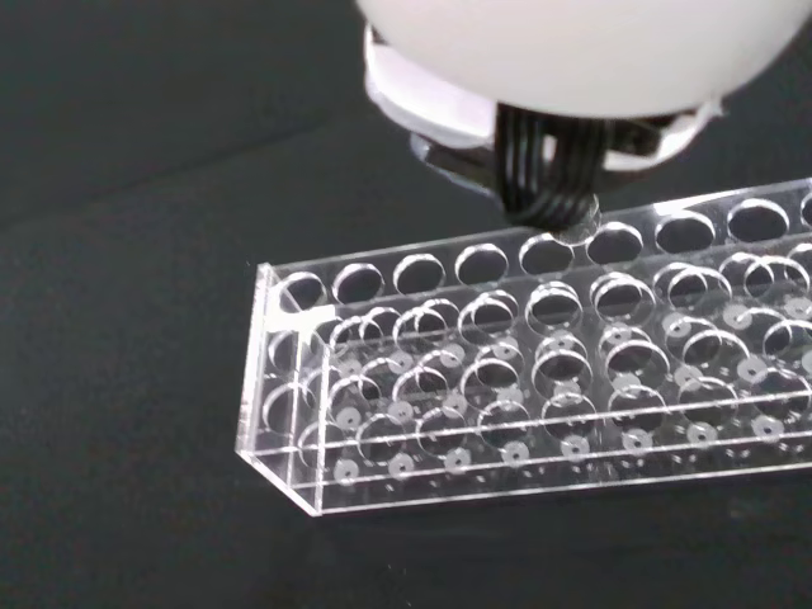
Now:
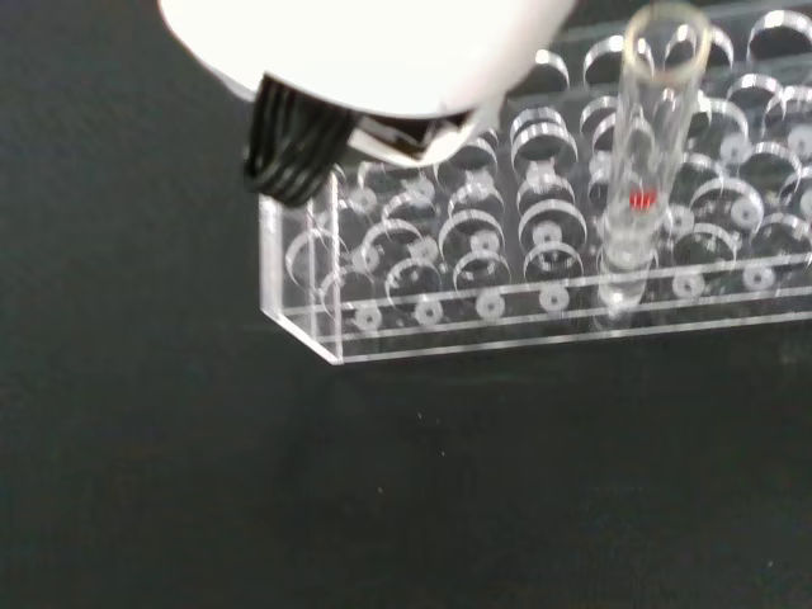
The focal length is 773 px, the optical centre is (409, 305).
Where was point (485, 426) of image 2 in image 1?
[452, 578]
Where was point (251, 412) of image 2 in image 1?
[236, 563]
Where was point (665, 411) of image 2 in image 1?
[622, 564]
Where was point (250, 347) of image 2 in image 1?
[240, 500]
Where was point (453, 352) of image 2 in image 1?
[424, 504]
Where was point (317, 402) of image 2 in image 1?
[297, 553]
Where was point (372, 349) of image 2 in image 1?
[350, 501]
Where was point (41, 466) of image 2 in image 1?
out of view
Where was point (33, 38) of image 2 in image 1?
[87, 237]
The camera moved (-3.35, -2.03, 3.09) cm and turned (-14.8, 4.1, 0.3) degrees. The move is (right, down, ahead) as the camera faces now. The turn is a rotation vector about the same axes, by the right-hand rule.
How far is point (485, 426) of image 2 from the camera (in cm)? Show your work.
Same point in image 1: (452, 578)
Lens distortion: small
Without the rotation = (452, 578) rotated by (14.8, -4.1, -0.3) degrees = (396, 368)
Shift in x = 396 - 485 = -89 px
Pixels from centre = 396 - 409 = -13 px
Depth = (focal length * move right - pixels from centre * move ahead) / shift = (773 * (-3.35) - (-13) * 3.09) / (-89) = (-2589.55 - (-40.17)) / (-89) = -2549.38 / (-89) = 28.6 cm
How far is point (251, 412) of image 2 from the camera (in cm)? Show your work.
Same point in image 1: (236, 563)
Lens distortion: small
Without the rotation = (236, 563) rotated by (14.8, -4.1, -0.3) degrees = (188, 358)
Shift in x = 188 - 251 = -63 px
Pixels from centre = 188 - 409 = -221 px
Depth = (focal length * move right - pixels from centre * move ahead) / shift = (773 * (-3.35) - (-221) * 3.09) / (-63) = (-2589.55 - (-682.89)) / (-63) = -1906.66 / (-63) = 30.3 cm
